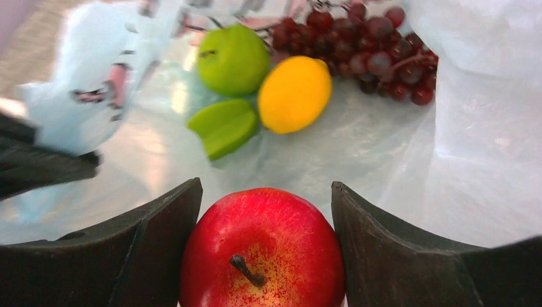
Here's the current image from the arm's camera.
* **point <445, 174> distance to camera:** 10.6in
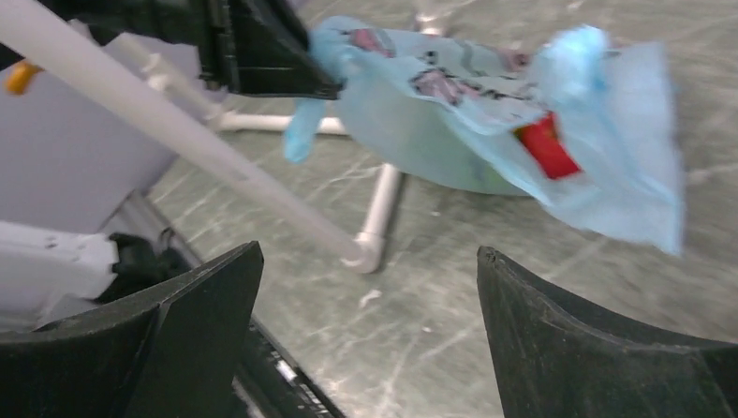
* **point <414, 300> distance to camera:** 19.0in
